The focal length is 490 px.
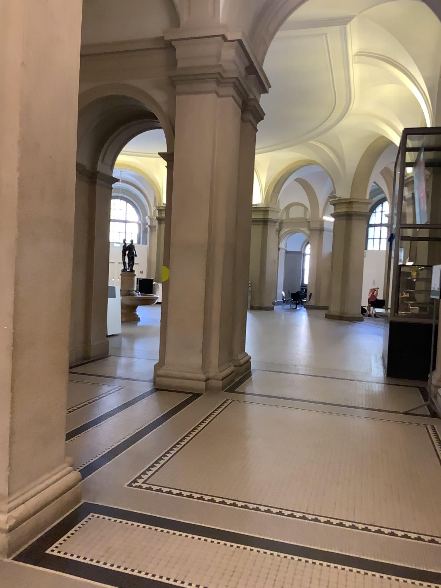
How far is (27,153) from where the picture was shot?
9.10 feet

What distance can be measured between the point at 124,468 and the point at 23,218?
2.13 m

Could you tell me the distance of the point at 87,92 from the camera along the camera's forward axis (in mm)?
3348

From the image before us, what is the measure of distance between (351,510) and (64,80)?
3332 mm

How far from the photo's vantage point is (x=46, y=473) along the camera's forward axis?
299cm

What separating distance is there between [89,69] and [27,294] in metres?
1.61

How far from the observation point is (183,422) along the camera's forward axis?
497cm

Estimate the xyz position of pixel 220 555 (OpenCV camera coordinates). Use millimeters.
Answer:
(5, 1493, 2723)

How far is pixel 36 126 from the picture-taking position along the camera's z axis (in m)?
2.81

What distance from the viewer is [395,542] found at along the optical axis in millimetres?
2963

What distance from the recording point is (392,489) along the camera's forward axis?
12.2ft

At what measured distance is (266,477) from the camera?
3781 mm

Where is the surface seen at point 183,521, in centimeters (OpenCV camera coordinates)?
(-22, 147, 307)

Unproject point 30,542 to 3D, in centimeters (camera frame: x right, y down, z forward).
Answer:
(-106, 142, 273)

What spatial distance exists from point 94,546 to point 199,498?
0.85 metres

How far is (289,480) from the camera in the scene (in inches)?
148
